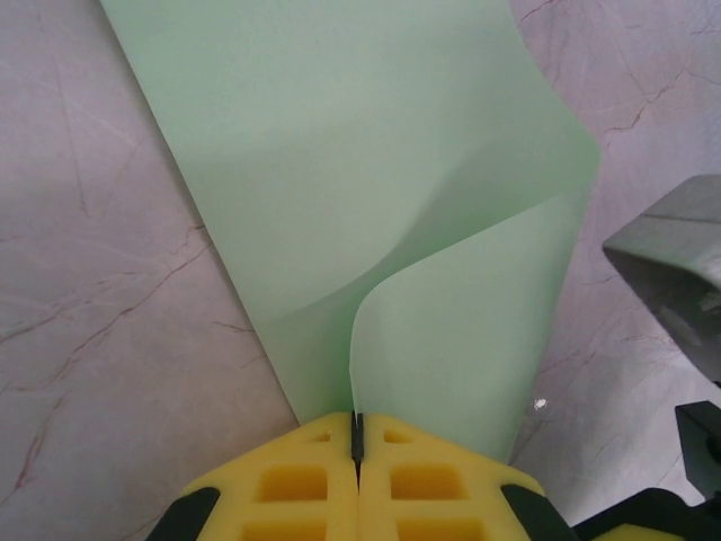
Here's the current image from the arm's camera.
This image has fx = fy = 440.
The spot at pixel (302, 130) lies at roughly 0.09 metres from the camera.
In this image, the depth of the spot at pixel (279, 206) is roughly 0.09 metres.
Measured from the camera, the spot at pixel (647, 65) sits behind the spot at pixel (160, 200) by 0.09 metres.
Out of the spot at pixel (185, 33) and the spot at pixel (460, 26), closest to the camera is the spot at pixel (185, 33).
